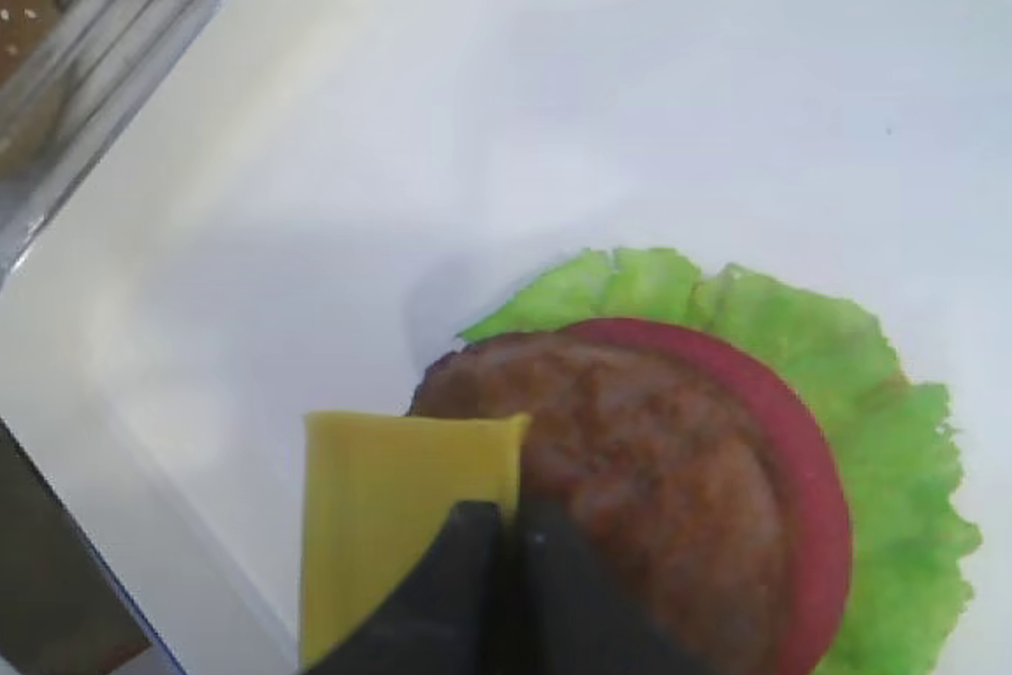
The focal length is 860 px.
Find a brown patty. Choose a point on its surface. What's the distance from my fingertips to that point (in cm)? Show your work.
Where the fingertips would meet: pixel (507, 566), depth ~ 12.2 cm
Brown patty: pixel (643, 450), depth ~ 15.6 cm
Ahead = object depth - fingertip depth = 15.6 - 12.2 = 3.4 cm
Right of the fingertips ~ 2.5 cm
Down from the fingertips ~ -1.4 cm
Total distance = sqrt(ahead**2 + right**2 + down**2) = sqrt(3.4**2 + 2.5**2 + (-1.4)**2) = 4.4 cm
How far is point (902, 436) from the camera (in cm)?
16.2
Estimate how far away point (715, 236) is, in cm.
20.0
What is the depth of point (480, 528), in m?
0.11
